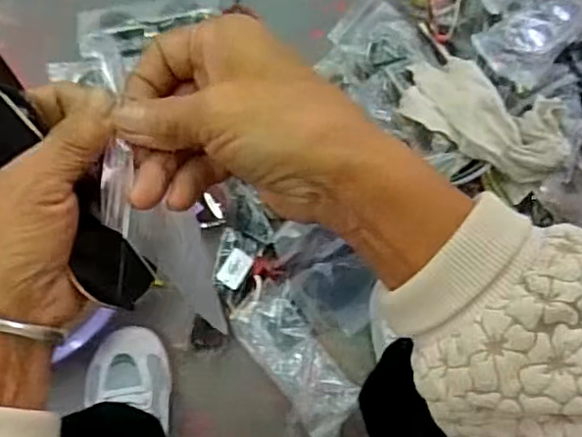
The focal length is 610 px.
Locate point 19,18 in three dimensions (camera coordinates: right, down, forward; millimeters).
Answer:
(-363, -263, 893)

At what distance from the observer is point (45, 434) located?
27.8 cm

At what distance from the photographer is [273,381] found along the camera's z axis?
700 mm

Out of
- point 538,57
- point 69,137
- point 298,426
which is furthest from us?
point 538,57

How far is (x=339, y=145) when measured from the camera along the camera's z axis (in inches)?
9.14

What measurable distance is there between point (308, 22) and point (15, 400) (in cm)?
72.1

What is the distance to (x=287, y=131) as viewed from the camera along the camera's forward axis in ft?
0.760

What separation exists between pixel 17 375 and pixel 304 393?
470mm

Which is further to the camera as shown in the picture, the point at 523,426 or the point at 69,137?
the point at 69,137

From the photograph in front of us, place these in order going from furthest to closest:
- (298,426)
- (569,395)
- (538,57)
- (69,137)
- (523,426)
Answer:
(538,57), (298,426), (69,137), (523,426), (569,395)

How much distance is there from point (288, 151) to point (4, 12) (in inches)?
31.44

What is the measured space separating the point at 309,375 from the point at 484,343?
0.502 meters

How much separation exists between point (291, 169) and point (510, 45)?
0.640m

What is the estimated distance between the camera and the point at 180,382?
0.716 m

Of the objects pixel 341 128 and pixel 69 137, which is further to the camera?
pixel 69 137

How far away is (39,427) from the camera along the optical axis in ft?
0.899

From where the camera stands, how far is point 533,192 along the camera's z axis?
727 mm

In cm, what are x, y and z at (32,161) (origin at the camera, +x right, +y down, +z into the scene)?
(-10.2, -2.1, 25.4)

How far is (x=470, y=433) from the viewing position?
0.838ft

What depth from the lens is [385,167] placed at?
0.767ft

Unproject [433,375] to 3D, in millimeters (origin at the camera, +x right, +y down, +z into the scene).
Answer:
(60, 66, 242)

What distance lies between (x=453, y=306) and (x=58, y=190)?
166mm

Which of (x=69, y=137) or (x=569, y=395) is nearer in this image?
(x=569, y=395)
